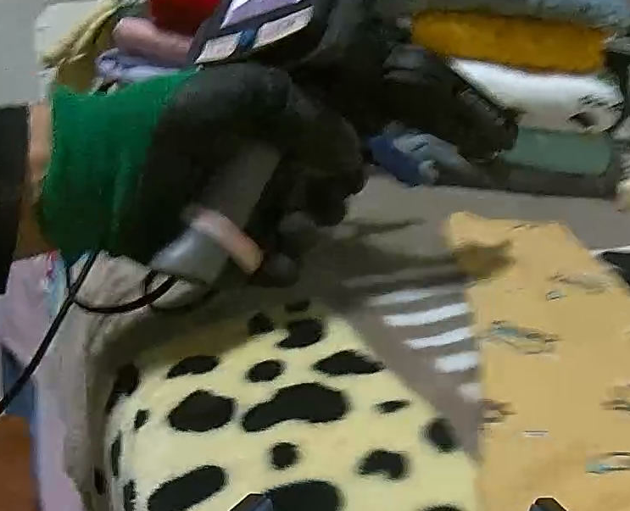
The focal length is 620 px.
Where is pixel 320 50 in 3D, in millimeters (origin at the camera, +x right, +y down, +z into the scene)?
(1, -85, 254)

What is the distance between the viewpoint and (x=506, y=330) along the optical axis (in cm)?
27.9

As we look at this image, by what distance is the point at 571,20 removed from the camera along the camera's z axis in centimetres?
49.7

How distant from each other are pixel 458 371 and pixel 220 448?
10.1 cm

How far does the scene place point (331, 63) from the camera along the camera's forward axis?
25.7cm

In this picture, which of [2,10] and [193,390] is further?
[2,10]

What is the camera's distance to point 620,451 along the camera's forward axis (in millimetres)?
190

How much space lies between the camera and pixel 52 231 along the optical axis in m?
0.239

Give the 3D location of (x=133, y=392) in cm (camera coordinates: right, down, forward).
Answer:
(-8.0, 5.7, 26.3)

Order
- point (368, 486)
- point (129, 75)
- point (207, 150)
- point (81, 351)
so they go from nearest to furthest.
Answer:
1. point (368, 486)
2. point (207, 150)
3. point (81, 351)
4. point (129, 75)

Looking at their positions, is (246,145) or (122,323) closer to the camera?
(246,145)

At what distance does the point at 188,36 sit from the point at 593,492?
50.5cm

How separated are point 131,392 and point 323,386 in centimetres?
8.7

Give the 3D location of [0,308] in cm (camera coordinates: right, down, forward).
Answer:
(-40.1, 5.3, 73.2)

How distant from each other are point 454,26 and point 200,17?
22.2 centimetres

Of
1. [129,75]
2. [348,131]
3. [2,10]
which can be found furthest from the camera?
[2,10]

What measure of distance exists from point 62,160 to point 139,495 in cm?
12.8

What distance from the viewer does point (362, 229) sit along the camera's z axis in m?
0.430

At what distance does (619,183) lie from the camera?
573 mm

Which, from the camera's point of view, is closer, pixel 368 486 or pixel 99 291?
pixel 368 486

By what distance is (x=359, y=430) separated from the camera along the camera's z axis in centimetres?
21.5

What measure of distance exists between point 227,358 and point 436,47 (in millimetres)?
387

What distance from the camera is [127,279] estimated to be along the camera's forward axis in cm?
36.3
